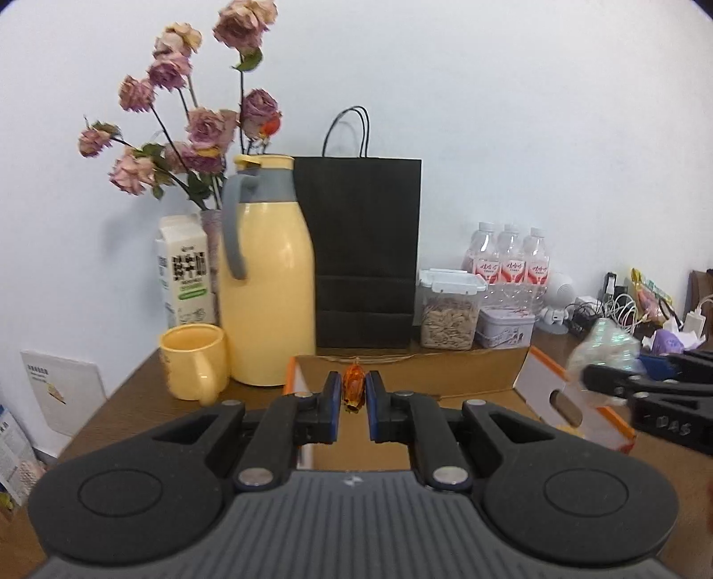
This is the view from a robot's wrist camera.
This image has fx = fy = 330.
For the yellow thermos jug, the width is 13 cm.
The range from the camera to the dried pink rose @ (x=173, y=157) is 48 cm.
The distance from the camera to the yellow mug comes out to 37 cm.
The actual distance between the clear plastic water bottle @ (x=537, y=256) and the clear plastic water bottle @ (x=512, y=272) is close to 8 cm.
